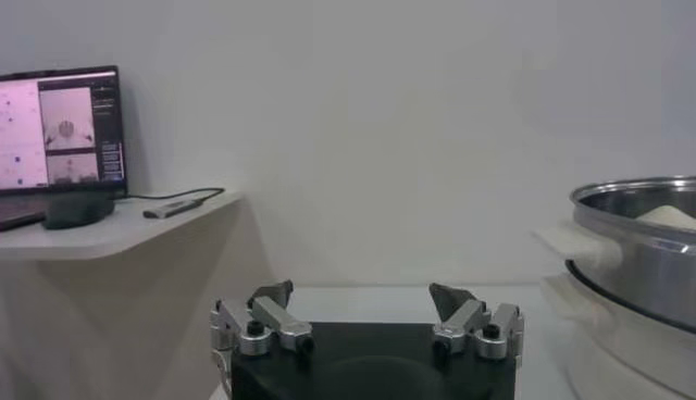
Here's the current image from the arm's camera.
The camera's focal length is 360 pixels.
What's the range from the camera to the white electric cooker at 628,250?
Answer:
~289 mm
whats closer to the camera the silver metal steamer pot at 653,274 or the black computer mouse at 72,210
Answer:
the silver metal steamer pot
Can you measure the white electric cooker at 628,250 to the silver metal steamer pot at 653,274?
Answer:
~23 mm
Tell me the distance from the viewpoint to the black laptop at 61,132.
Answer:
~712 mm
